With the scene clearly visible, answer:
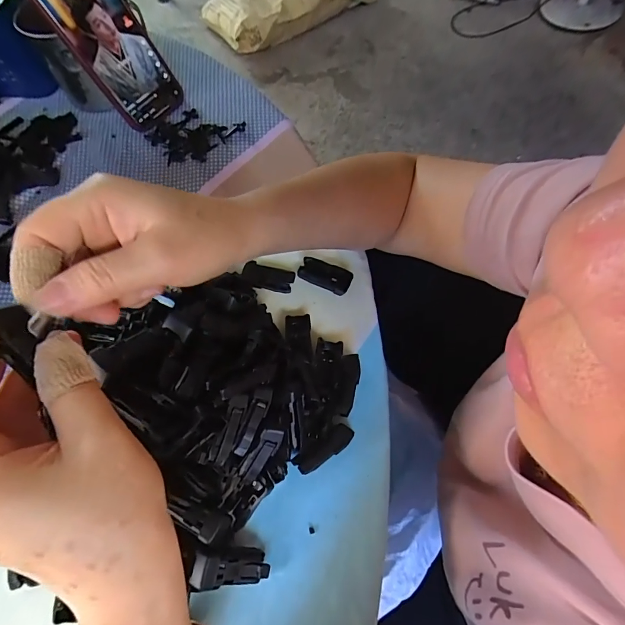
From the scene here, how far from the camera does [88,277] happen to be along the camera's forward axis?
0.536ft

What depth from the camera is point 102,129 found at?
445mm

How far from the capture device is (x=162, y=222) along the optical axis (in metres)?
0.176

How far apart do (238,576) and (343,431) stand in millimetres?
111

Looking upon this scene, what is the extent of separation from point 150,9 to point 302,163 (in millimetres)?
2550

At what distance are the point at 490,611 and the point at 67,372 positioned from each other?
0.250 meters

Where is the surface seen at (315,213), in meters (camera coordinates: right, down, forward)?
(0.002, -0.067, 0.261)

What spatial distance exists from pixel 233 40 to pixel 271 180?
5.517ft

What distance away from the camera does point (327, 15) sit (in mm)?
1847

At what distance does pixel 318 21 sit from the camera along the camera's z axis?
6.145 feet

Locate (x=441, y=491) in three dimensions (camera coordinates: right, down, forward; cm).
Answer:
(10.7, 14.8, 31.8)

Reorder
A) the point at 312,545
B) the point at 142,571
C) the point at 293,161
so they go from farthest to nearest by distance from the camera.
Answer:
the point at 293,161, the point at 312,545, the point at 142,571

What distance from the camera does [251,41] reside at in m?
1.739

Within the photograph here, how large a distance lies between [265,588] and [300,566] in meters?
0.026

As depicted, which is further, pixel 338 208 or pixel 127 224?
pixel 338 208

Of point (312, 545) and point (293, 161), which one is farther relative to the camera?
point (293, 161)

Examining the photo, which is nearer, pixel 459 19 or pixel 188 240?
pixel 188 240

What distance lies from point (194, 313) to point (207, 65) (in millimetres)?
398

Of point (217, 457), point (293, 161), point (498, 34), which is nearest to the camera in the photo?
point (217, 457)

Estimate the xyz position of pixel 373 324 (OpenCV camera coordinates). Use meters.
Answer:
(0.051, 0.010, 0.325)

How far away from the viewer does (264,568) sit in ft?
0.821

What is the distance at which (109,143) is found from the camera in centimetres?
43.6

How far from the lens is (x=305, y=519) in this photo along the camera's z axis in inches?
10.51
